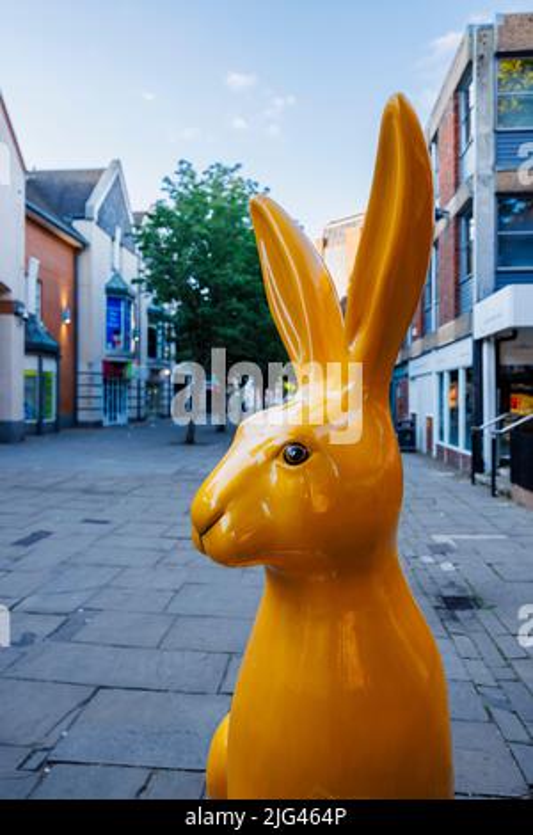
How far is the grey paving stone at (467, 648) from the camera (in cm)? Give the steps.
Opposite edges: (458, 635), (471, 659)
Real size ≈ 17.8 cm
Apparent size = sqrt((471 - 458)^2 + (659 - 635)^2) = 27 px
Focal length ≈ 590 px
Depth = focal length * real size / apparent size = 590 * 17.8 / 27 = 389.0 cm
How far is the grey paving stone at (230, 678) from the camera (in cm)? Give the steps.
Opposite edges: (237, 655), (225, 694)
Real size ≈ 23.7 cm
Apparent size = sqrt((237 - 225)^2 + (694 - 655)^2) = 41 px
Depth = focal length * real size / apparent size = 590 * 23.7 / 41 = 341.0 cm
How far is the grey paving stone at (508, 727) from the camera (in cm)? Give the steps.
Opposite edges: (490, 708), (532, 743)
Real size ≈ 27.0 cm
Apparent size = sqrt((532 - 490)^2 + (743 - 708)^2) = 55 px
Depth = focal length * real size / apparent size = 590 * 27.0 / 55 = 289.6 cm
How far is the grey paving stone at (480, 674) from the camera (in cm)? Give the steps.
Opposite edges: (464, 660), (496, 686)
Real size ≈ 24.1 cm
Apparent size = sqrt((496 - 464)^2 + (686 - 660)^2) = 41 px
Depth = focal length * real size / apparent size = 590 * 24.1 / 41 = 346.8 cm
